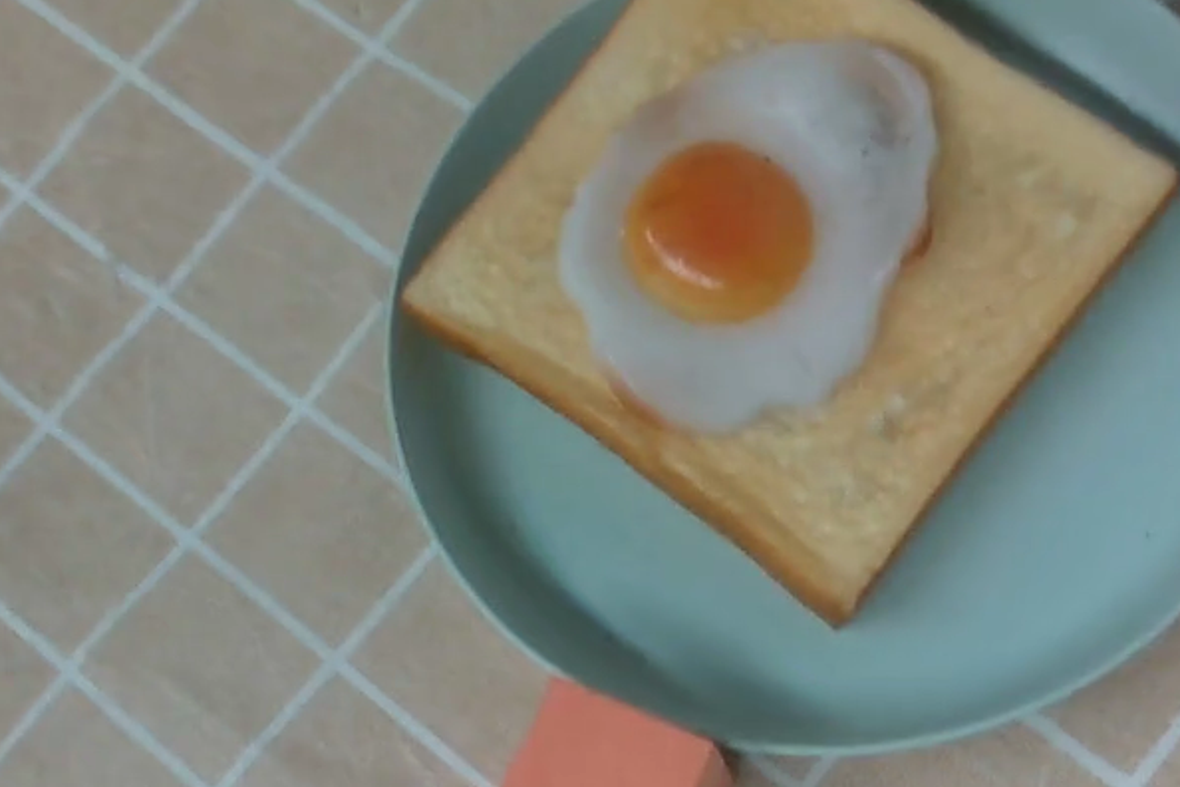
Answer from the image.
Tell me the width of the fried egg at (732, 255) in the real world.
6.5 cm, roughly.

